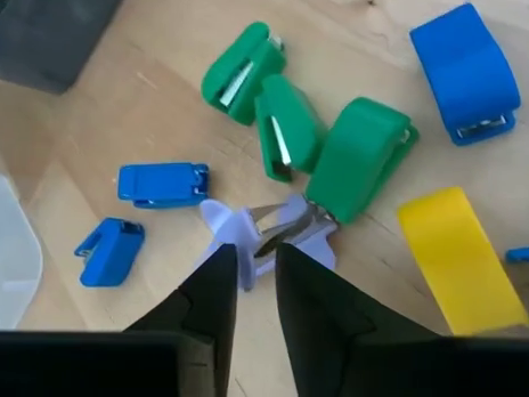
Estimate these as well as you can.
Measured end to end, the blue stapler at column 463, row 61 is approximately 0.04 metres.
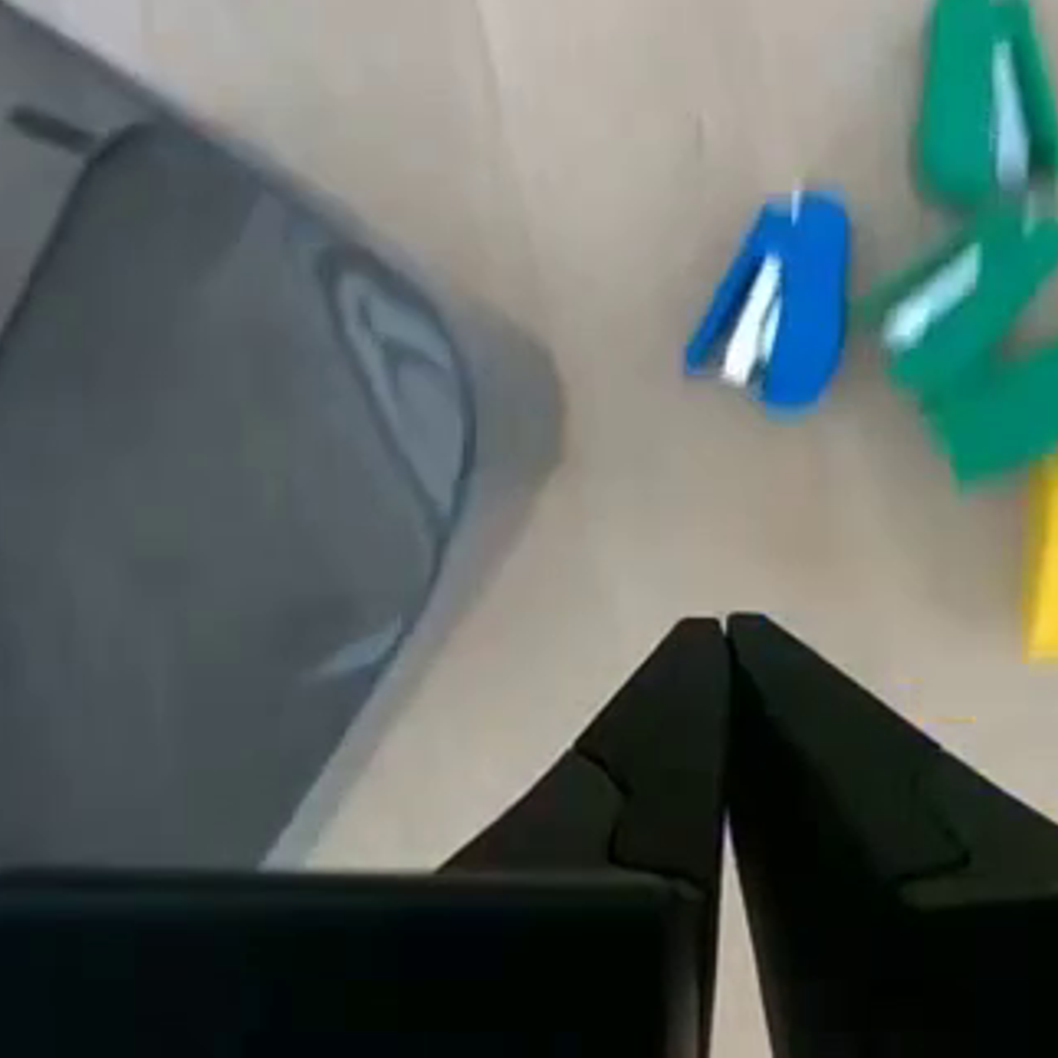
Measured end to end, the blue staple remover at column 773, row 333 is approximately 0.04 metres.
